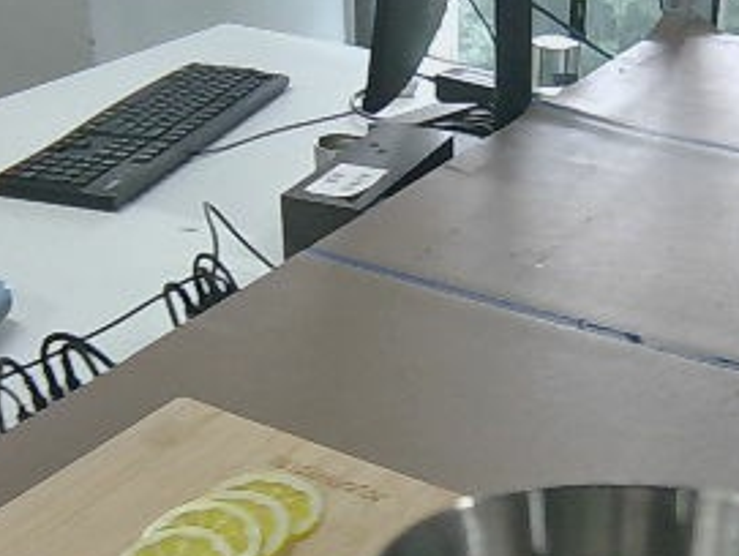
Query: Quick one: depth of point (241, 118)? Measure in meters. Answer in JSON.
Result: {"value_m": 1.530}
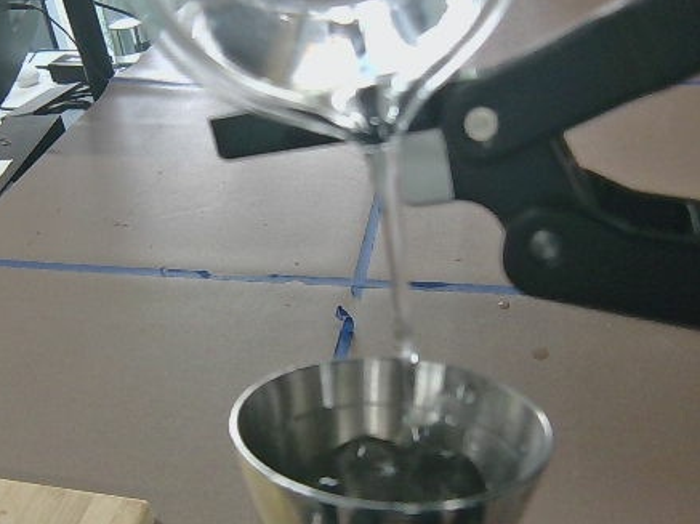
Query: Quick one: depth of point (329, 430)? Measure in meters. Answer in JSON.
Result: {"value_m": 0.192}
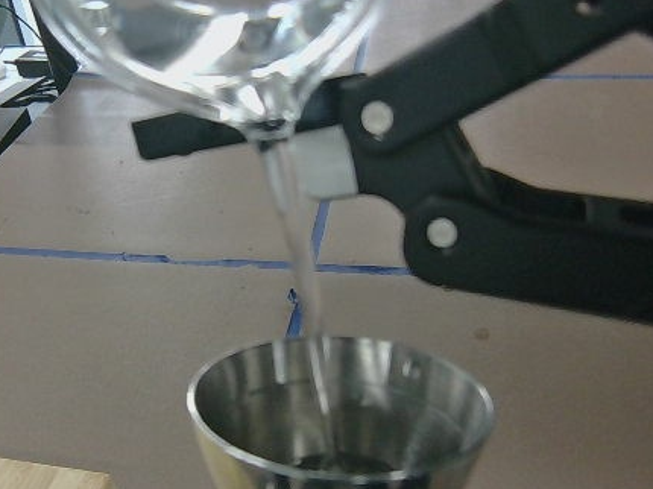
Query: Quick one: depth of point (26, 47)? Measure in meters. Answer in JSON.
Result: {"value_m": 1.292}
